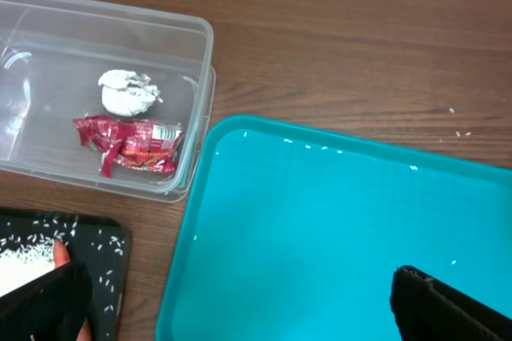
| the red wrapper distance from lens | 15 in |
| fingertip distance (the teal tray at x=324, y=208) | 12 in |
| left or right from the gripper to the red wrapper | left |
